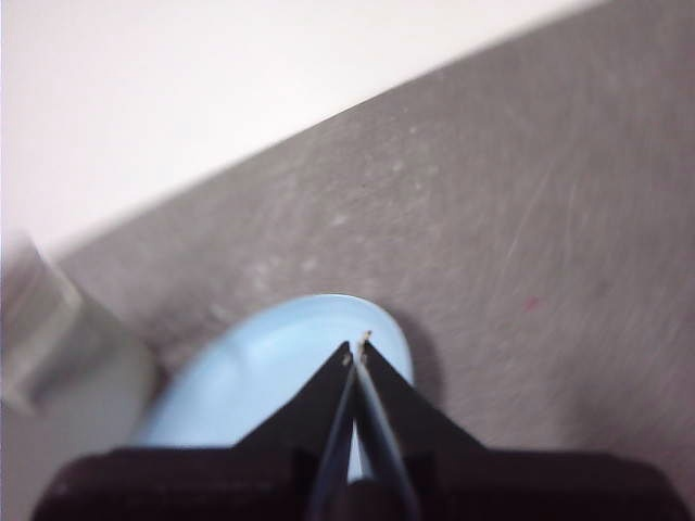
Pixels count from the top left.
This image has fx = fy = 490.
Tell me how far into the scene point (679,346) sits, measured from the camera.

Approx. 224 millimetres.

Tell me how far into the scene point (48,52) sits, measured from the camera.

Approx. 753 millimetres.

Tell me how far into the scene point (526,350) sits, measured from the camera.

Approx. 263 millimetres.

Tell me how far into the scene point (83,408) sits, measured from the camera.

Approx. 299 millimetres.

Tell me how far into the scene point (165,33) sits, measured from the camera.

Approx. 725 millimetres.

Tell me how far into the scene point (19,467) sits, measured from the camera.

Approx. 267 millimetres.

